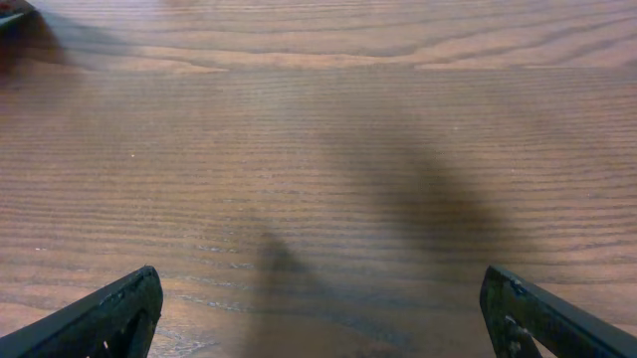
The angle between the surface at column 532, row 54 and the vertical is 90°.
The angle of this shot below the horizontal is 58°.
